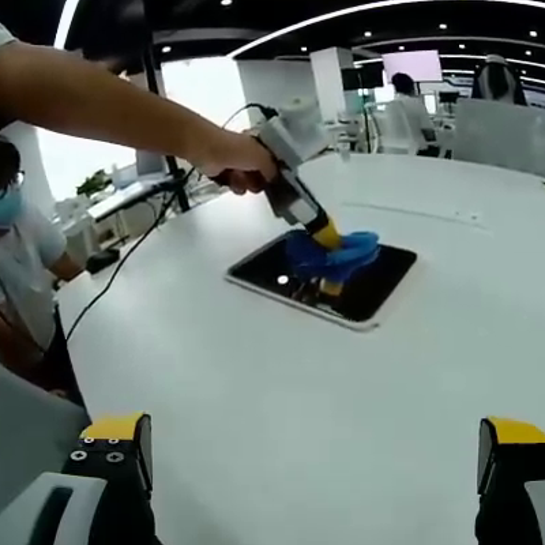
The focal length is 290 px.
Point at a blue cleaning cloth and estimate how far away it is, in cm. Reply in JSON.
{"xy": [309, 260], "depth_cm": 34.9}
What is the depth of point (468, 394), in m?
0.185
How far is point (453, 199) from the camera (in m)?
0.524
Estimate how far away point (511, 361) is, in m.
0.195
